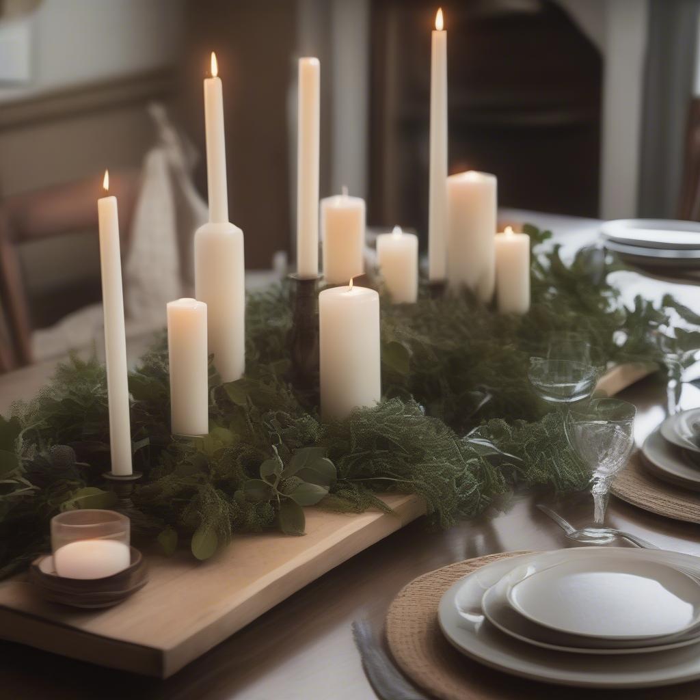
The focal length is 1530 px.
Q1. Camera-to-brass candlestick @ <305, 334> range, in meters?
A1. ~1.74 m

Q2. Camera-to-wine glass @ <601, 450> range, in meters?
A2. ~1.56 m

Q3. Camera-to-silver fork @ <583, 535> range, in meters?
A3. ~1.57 m

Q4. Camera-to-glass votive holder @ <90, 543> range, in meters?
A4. ~1.36 m

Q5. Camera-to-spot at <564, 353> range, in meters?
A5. ~1.84 m

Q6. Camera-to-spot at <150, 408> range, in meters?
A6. ~1.63 m

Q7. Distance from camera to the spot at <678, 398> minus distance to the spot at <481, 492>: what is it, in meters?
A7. ~0.37 m

